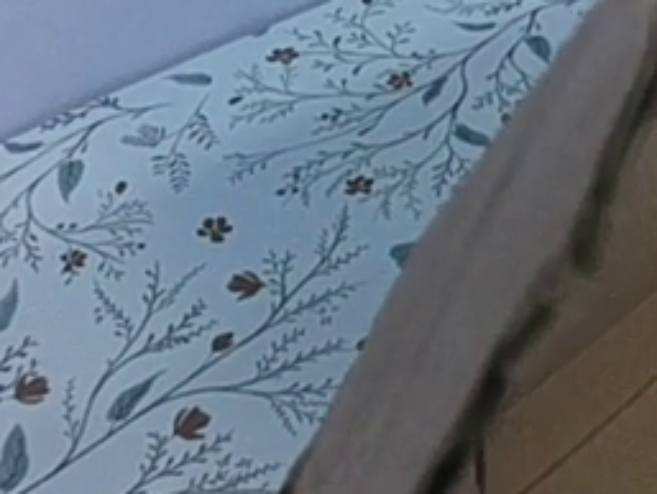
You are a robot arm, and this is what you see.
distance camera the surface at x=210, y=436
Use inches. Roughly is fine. 13
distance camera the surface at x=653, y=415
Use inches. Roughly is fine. 13
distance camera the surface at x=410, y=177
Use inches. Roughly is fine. 17
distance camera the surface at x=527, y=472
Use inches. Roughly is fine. 12
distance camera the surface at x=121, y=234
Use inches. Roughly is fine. 17
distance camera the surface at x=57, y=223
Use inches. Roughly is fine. 17
